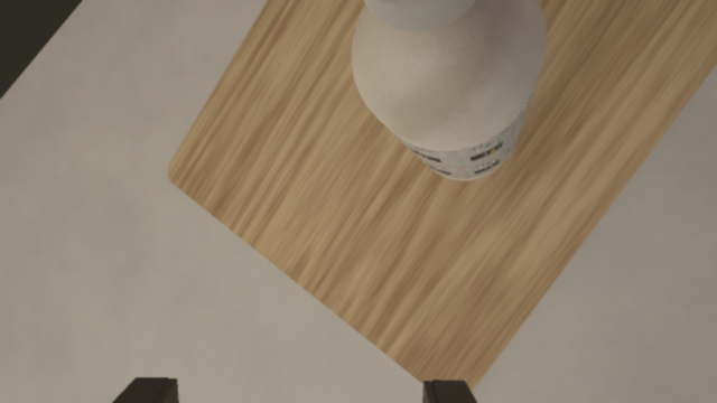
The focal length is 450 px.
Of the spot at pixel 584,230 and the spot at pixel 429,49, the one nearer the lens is the spot at pixel 429,49.
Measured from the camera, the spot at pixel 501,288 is 27 cm away.
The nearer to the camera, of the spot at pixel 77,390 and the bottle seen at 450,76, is the bottle seen at 450,76.
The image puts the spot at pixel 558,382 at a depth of 26 cm.
